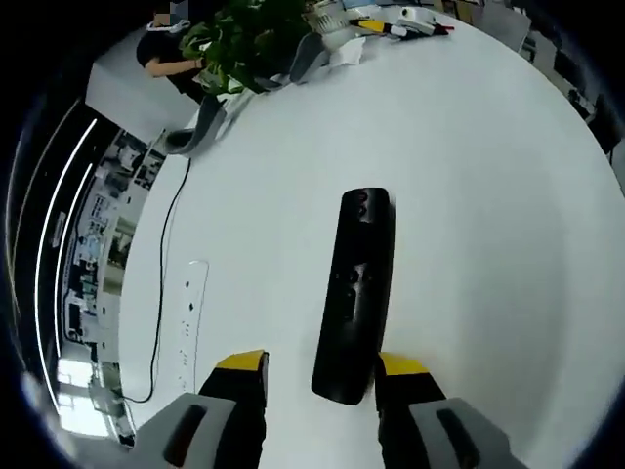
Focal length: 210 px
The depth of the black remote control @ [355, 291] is 0.127 metres.
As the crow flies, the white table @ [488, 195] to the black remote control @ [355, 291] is 0.129 metres.
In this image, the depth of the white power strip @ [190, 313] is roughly 0.223 metres.
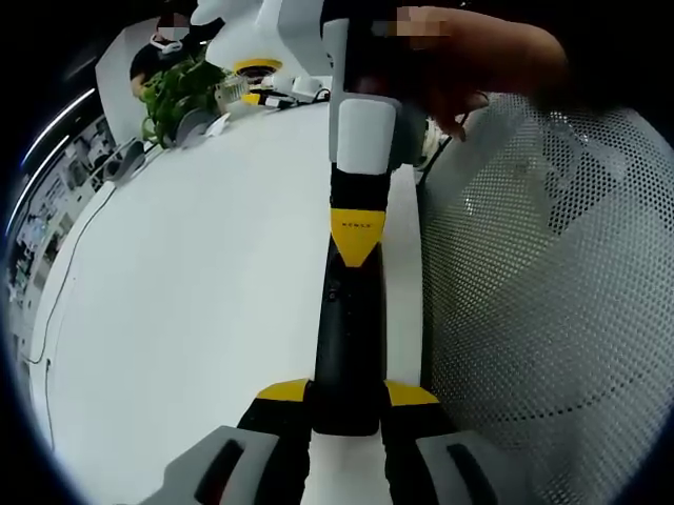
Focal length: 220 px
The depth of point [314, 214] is 0.200 metres.
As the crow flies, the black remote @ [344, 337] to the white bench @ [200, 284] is 0.131 metres.
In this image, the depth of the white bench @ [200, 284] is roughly 0.160 metres.
